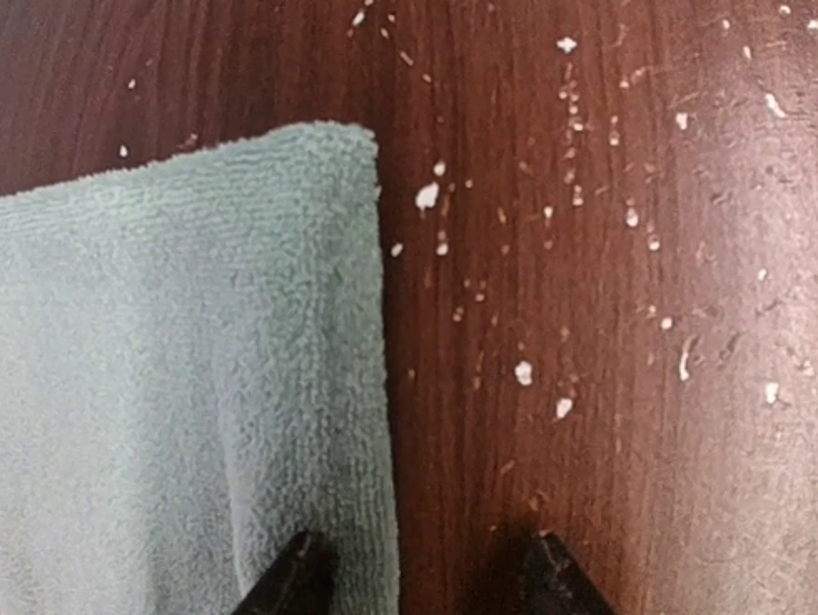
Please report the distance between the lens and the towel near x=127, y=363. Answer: Maybe 11.5 centimetres.
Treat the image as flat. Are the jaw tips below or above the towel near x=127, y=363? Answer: The jaw tips appear below the towel near x=127, y=363 in the image.
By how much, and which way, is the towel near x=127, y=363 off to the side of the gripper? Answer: Roughly 6.8 centimetres to the left for the towel near x=127, y=363.
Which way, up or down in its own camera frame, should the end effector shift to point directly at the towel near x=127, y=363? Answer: The answer is up.
